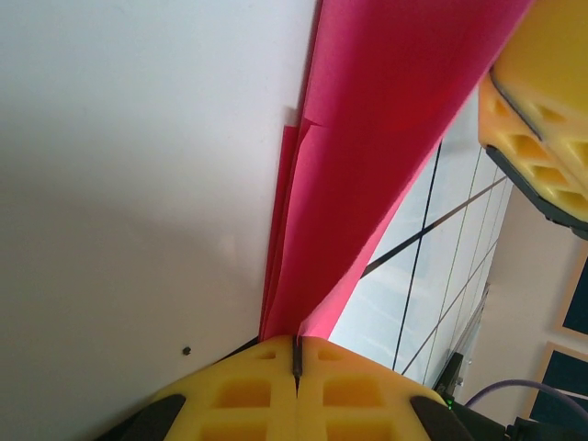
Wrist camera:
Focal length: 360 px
Tell me how far into the scene the spot at (365, 286) sits, measured from the camera. In inches, please.
5.4

Tell me how far into the scene the spot at (443, 243) sits, measured from the camera. In inches, please.
9.0

Tell me how far into the scene the spot at (274, 274) sits, measured from the camera. In inches, please.
3.3

Tell me how far into the scene the spot at (44, 275) sits, measured from the camera. In inches, please.
1.8

Tell me how far into the scene the spot at (490, 17) sits, measured from the camera. In inches, please.
2.7

Tell me how far into the scene the spot at (258, 43) sits, measured from the camera. In inches, please.
2.5

How far back from the lens is the spot at (442, 304) in inches?
11.1

